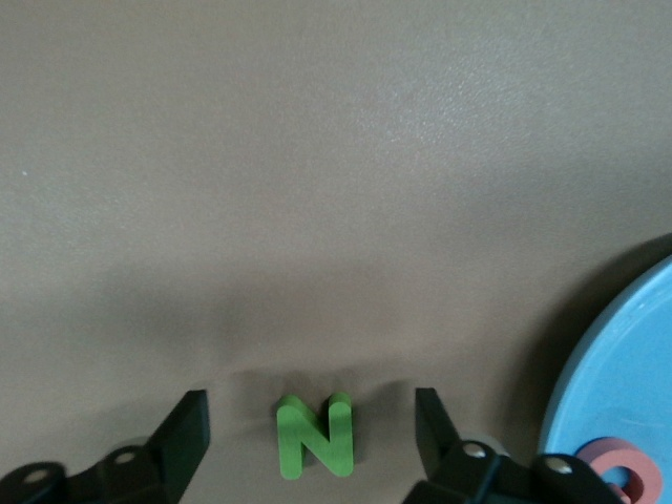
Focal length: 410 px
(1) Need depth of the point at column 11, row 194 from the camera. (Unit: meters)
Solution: 0.156 meters
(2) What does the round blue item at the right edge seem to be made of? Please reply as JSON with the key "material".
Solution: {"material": "plastic"}
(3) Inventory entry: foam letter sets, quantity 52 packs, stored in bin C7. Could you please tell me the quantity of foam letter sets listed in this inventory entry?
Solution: The entry lists 52 packs of foam letter sets.
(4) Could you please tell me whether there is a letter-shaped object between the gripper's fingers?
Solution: Yes, a letter-shaped object is between the gripper's fingers.
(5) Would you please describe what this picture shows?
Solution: A black two-fingered gripper is positioned around a green letter N on a plain greyish-beige surface, with part of a round blue dish holding a pink ring-shaped piece at the lower right.
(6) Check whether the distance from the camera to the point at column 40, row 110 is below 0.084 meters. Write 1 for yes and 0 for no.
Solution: 0
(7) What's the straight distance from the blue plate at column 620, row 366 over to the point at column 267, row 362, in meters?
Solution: 0.141 meters
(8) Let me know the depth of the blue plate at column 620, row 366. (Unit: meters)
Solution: 0.161 meters
